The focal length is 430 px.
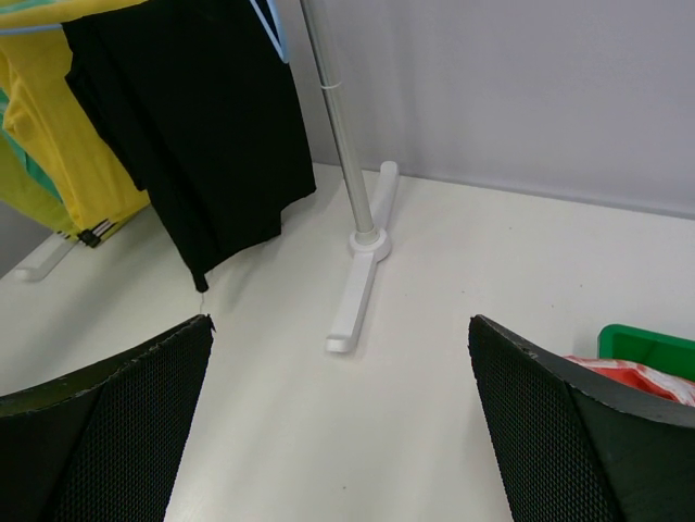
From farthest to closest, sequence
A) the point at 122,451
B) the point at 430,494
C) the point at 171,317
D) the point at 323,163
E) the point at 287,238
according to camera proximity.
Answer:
the point at 323,163
the point at 287,238
the point at 171,317
the point at 430,494
the point at 122,451

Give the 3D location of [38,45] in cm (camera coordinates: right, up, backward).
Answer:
(-32.2, 22.9, -43.9)

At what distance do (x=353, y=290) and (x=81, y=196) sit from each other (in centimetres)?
36.3

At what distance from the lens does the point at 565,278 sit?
0.555 m

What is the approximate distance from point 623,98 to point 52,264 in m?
0.895

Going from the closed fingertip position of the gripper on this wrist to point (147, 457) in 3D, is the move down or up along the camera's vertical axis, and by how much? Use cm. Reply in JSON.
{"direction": "down", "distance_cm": 2.6}

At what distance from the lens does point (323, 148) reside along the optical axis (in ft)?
2.645

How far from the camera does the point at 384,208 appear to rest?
2.178ft

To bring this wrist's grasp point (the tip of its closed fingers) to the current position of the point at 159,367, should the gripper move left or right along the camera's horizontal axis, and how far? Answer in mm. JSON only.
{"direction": "left", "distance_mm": 44}

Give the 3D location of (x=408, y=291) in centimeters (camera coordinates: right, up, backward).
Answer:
(8.3, -3.7, -57.5)

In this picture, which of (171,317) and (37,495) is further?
(171,317)

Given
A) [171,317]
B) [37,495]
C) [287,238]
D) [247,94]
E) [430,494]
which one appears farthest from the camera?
[287,238]

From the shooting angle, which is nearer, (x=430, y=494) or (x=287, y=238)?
(x=430, y=494)

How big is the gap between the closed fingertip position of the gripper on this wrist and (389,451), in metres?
0.342

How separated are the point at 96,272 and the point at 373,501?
55.3 centimetres

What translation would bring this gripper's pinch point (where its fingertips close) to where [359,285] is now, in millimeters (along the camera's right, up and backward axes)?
(21, -7, -416)

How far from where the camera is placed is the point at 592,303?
1.723 feet

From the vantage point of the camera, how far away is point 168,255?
26.99 inches

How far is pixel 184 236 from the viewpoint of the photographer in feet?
1.836

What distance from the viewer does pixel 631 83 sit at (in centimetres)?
53.5

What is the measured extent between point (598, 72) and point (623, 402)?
1.984 ft

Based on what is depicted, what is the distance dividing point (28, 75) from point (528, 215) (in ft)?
2.133

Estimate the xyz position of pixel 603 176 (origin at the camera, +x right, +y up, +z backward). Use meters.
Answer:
(0.387, 0.133, -0.638)

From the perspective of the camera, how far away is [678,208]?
2.049 feet

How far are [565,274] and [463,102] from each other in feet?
0.959

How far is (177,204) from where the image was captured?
538 millimetres

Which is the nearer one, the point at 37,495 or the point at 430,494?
the point at 37,495
